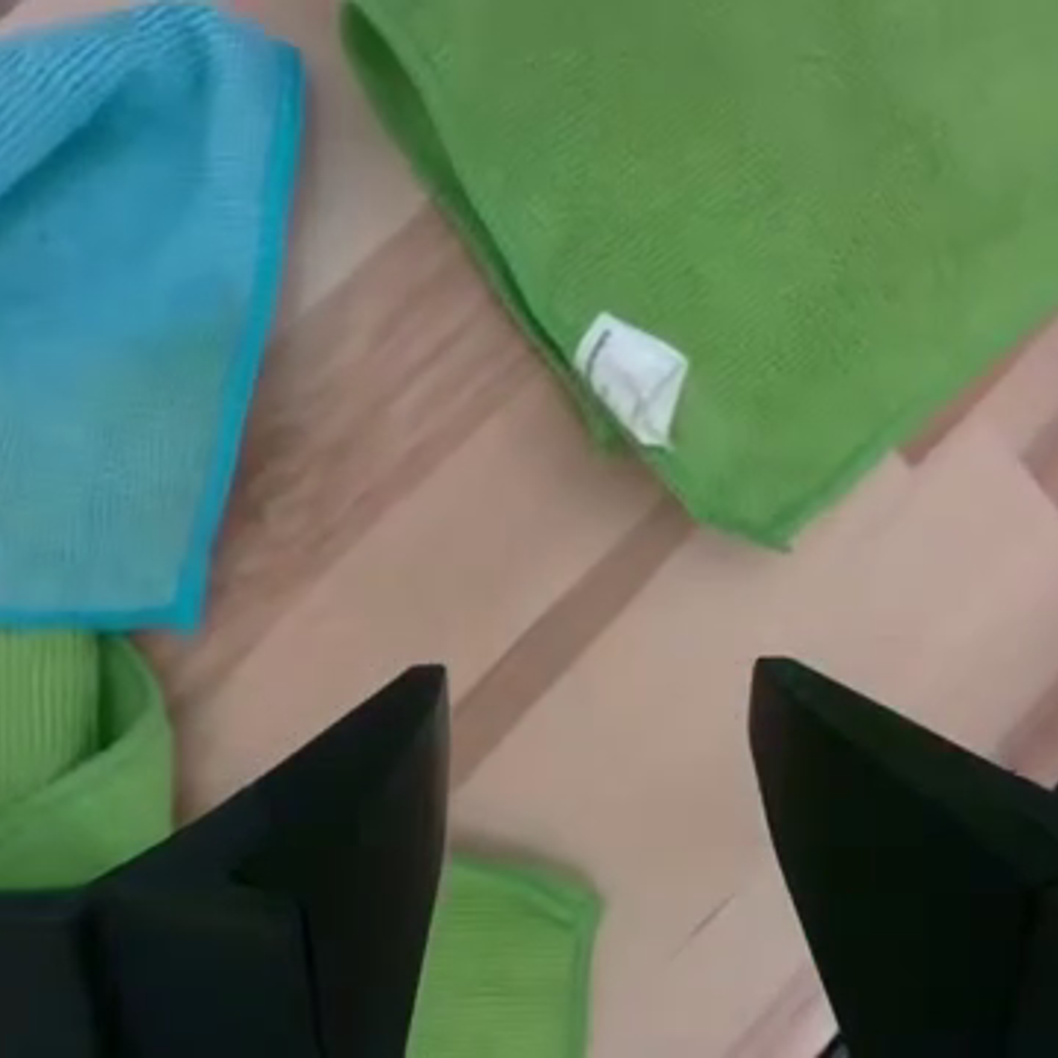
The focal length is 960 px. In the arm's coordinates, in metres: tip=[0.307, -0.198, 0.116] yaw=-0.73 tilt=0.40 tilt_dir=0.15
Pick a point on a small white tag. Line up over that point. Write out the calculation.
Small white tag: pixel (633, 368)
Spot straight below the gripper: (420, 600)
Gap right in the image ~ 0.041 m
Gap up in the image ~ 0.052 m
Image right, in the arm's axes = (cos(yaw), sin(yaw)) = (cos(-0.73), sin(-0.73)) = (0.745, -0.667)
Image up, in the arm's axes = (-sin(yaw), cos(yaw)) = (0.667, 0.745)
Move = gap right * image right + gap up * image up = 0.041 * (0.745, -0.667) + 0.052 * (0.667, 0.745) = (0.065, 0.011) m
Goal = tip + move = (0.307, -0.198) + (0.065, 0.011) = (0.372, -0.187) m
Distance to move = sqrt(0.065**2 + 0.011**2) = 0.066 m
Lined up before the move (within 0.02 m)? 0.066 >= 0.02, so no
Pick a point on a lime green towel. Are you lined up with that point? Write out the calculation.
Lime green towel: pixel (504, 1009)
Spot straight below the gripper: (420, 600)
Gap right in the image ~ 0.017 m
Gap up in the image ~ -0.097 m
Image right, in the arm's axes = (cos(yaw), sin(yaw)) = (cos(-0.73), sin(-0.73)) = (0.745, -0.667)
Image up, in the arm's axes = (-sin(yaw), cos(yaw)) = (0.667, 0.745)
Move = gap right * image right + gap up * image up = 0.017 * (0.745, -0.667) + (-0.097) * (0.667, 0.745) = (-0.052, -0.084) m
Goal = tip + move = (0.307, -0.198) + (-0.052, -0.084) = (0.255, -0.282) m
Distance to move = sqrt((-0.052)**2 + (-0.084)**2) = 0.099 m
Lined up (within 0.02 m)? 0.099 >= 0.02, so no
